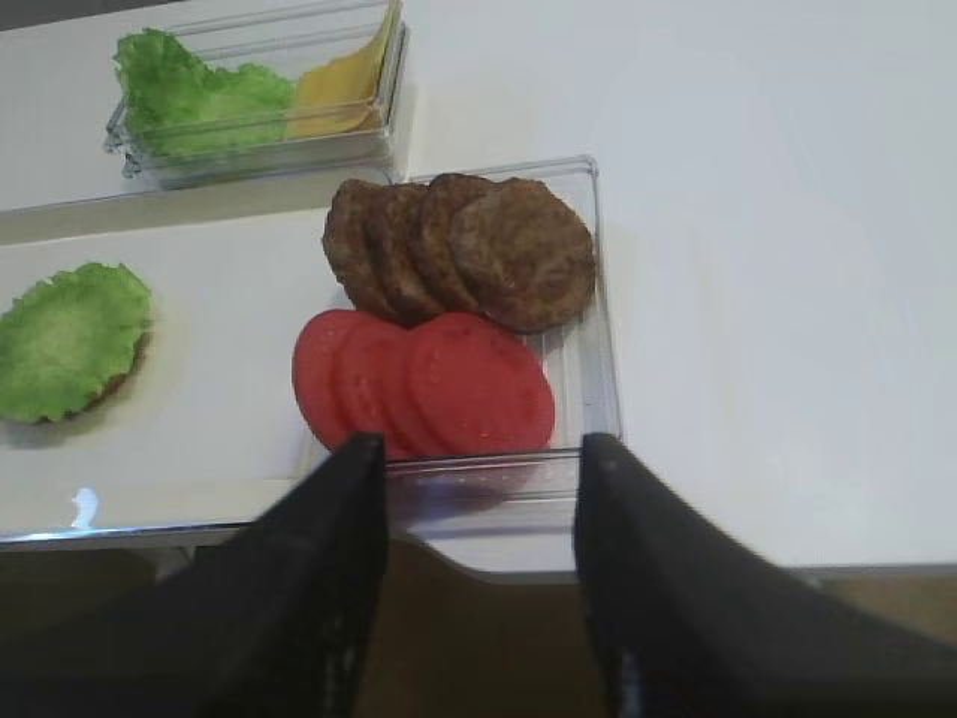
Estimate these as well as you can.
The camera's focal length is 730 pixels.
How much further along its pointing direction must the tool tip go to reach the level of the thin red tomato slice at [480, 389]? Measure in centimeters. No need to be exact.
roughly 22 centimeters
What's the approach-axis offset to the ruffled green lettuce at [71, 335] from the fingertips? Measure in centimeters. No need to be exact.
roughly 32 centimeters
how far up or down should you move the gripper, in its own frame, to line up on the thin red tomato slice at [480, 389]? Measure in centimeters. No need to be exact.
9 centimeters down
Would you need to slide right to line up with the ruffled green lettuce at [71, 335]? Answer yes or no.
no
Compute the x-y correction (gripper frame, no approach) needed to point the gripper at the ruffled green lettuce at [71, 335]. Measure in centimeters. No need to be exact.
25 centimeters left, 10 centimeters down
